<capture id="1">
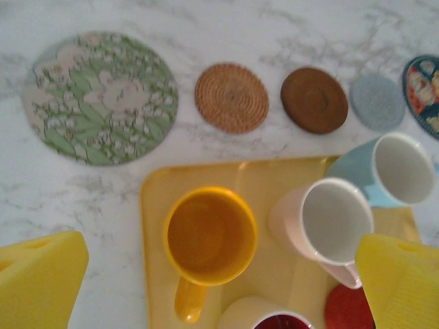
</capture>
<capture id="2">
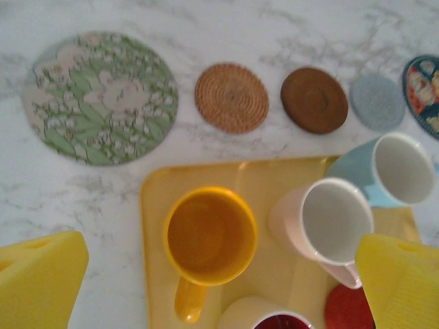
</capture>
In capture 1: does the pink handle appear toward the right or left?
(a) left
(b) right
b
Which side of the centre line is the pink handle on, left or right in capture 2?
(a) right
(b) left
a
